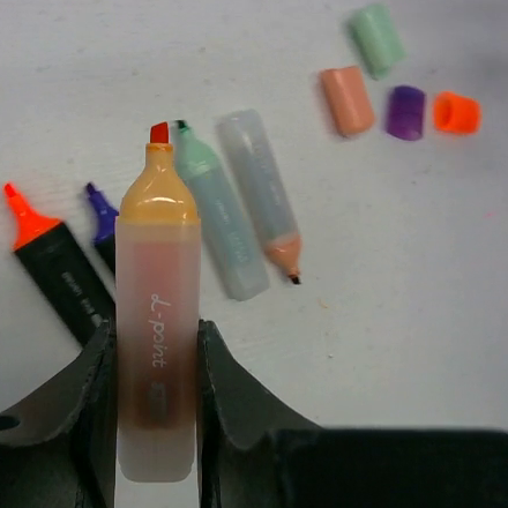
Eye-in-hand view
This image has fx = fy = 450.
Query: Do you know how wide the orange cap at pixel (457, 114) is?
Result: 1.3 inches, roughly.
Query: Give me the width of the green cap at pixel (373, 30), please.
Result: About 1.0 inches across.
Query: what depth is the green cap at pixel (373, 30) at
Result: Around 11.3 inches.
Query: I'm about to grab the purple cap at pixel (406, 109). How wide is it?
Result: Around 0.9 inches across.
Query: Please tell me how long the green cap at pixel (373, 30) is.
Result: It's 1.6 inches long.
